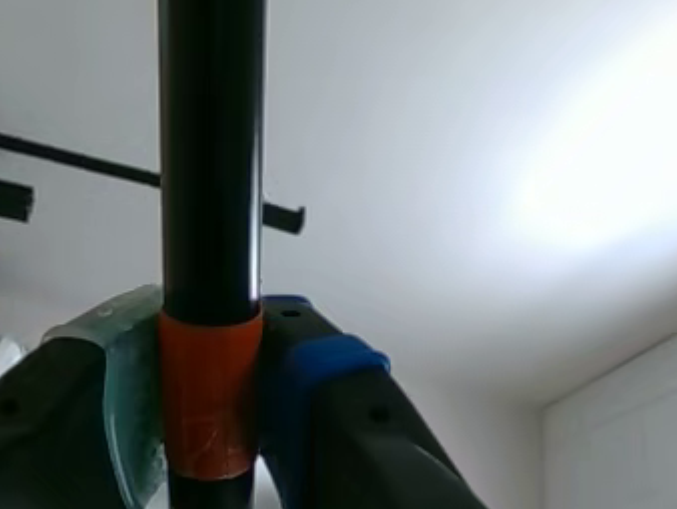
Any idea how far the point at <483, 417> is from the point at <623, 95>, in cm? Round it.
135cm.
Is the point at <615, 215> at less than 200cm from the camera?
Yes.
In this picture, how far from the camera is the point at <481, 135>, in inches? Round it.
59in.
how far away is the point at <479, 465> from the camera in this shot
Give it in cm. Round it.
240cm.
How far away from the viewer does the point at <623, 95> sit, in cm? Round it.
139cm.
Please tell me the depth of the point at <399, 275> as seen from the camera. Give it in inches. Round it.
77in.
